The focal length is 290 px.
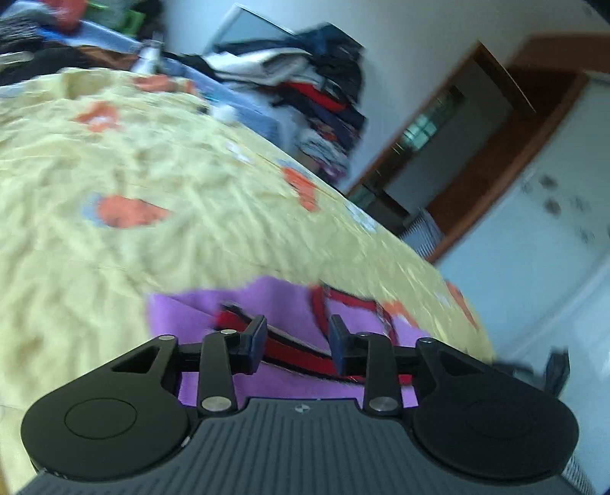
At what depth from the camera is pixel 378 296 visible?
0.472m

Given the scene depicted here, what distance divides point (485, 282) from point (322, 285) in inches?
46.86

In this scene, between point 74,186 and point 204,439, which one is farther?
point 74,186

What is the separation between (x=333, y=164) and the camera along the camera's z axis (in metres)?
2.038

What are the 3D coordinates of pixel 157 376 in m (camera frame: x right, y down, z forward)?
(-0.040, 0.034, 0.066)

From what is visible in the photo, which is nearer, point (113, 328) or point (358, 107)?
point (113, 328)

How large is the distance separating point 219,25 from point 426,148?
3069mm

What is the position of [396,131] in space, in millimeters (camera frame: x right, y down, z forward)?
(825, -1075, 2210)

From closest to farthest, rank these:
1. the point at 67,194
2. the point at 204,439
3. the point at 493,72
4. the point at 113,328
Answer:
the point at 204,439, the point at 113,328, the point at 67,194, the point at 493,72

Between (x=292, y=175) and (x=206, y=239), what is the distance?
356mm

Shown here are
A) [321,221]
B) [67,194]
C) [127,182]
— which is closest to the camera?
[67,194]

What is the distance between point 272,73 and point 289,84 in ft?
0.527

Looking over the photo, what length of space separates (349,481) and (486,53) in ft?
9.633

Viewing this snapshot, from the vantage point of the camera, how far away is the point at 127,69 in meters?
0.502

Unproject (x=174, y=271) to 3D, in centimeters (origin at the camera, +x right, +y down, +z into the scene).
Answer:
(-11.6, 1.5, 24.3)

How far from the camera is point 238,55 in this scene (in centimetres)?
160.5

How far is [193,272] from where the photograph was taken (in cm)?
25.9

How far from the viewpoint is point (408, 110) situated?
208.4cm

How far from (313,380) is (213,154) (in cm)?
38.1

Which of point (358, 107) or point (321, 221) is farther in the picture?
point (358, 107)

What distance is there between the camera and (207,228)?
31.5 centimetres

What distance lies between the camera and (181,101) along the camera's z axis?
522mm

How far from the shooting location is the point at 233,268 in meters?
0.299
